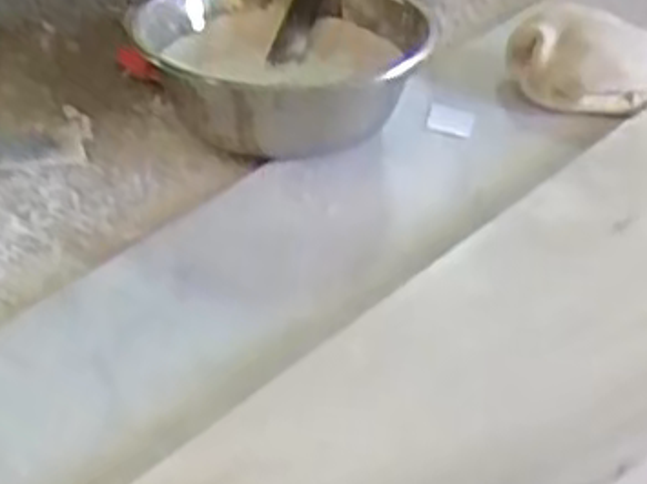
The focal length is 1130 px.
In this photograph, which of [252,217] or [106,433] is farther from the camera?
[252,217]

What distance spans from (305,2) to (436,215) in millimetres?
159

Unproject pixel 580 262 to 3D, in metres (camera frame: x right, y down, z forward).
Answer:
(0.113, 0.009, 0.498)

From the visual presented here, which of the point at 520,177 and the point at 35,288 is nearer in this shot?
the point at 35,288

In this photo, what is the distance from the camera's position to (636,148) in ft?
1.93

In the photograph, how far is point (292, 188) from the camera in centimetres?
52.5

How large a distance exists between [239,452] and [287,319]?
0.09 meters

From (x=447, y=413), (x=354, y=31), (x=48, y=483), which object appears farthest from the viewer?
(x=354, y=31)

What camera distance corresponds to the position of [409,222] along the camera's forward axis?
21.34 inches

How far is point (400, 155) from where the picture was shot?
0.57 m

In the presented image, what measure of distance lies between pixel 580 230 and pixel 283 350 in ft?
0.52

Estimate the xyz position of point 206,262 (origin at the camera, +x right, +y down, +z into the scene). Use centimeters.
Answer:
(-4.9, 0.9, 47.4)

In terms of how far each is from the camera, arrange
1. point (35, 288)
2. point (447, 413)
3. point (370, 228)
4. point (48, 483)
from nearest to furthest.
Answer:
1. point (48, 483)
2. point (447, 413)
3. point (35, 288)
4. point (370, 228)

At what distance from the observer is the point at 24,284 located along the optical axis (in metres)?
0.46

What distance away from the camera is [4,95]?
0.58 meters

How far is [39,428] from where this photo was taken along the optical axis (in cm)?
39.0

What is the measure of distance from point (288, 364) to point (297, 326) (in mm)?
28

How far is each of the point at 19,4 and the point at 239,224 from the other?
0.27 meters

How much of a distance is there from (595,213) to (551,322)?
83 millimetres

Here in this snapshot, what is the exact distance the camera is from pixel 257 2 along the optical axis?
2.041 ft

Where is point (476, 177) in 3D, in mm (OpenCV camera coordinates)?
(78, -33, 574)

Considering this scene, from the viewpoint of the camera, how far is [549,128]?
1.984 feet
